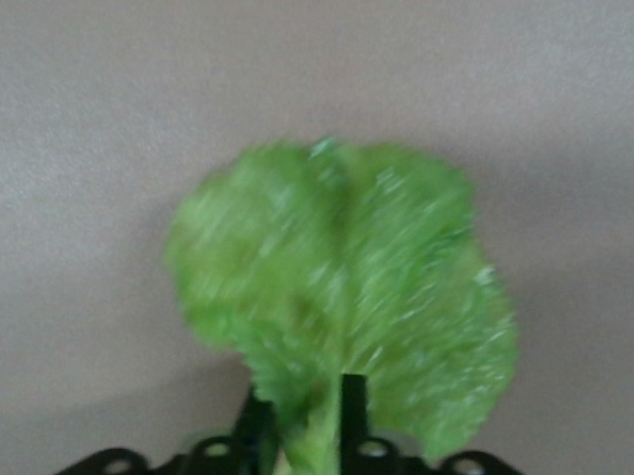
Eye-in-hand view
Query: Need depth of the leaf at [339, 282] from the camera. Answer in millimeters. No need to be exact. Number only.
Result: 155
Query: Let me know the depth of the spot at [79, 347]. Answer in millimeters. No need to be exact. Number only.
Result: 196
Query: How far is the spot at [182, 314] from where the picture was taken, in millimeters? No need to be exact. Number only.
Result: 198
